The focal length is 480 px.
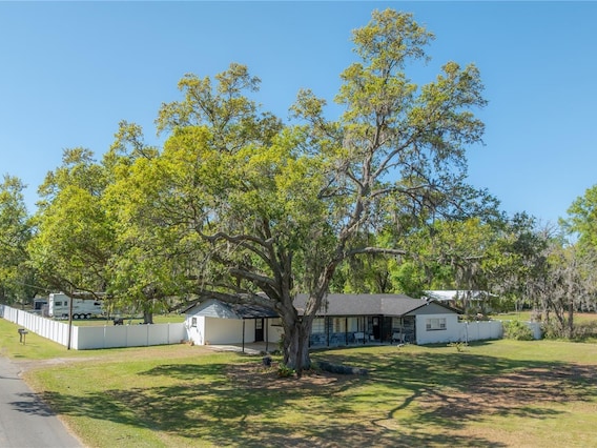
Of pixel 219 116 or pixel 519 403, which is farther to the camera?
pixel 219 116

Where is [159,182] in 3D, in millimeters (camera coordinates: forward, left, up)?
(14972, 4371, 1304)

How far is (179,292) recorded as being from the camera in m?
17.6

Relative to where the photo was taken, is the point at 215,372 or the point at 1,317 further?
the point at 1,317

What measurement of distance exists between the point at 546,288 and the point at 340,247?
2655cm

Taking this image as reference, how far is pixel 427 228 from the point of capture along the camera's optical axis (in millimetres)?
20145

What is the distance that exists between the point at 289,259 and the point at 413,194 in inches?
243

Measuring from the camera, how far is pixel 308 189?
677 inches

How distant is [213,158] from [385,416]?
10067mm

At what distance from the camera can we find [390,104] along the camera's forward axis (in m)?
19.5

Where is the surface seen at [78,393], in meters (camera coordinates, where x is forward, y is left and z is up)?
(16.65, 7.70, -5.93)

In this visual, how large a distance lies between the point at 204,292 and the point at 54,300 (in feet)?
130

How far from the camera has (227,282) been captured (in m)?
20.7

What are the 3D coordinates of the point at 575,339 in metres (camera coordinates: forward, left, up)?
(40.34, -23.29, -9.68)

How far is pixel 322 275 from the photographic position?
70.8 ft

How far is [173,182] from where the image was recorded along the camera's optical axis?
15419 millimetres

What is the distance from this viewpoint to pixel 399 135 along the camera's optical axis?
67.6ft

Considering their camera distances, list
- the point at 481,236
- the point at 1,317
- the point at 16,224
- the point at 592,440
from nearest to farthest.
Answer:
the point at 592,440
the point at 481,236
the point at 16,224
the point at 1,317

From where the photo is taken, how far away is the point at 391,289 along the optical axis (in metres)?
60.7

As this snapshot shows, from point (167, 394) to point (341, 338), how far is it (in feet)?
66.4

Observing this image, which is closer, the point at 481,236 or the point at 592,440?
the point at 592,440

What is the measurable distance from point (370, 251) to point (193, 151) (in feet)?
29.1

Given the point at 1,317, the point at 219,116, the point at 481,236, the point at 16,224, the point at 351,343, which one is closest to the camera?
the point at 481,236
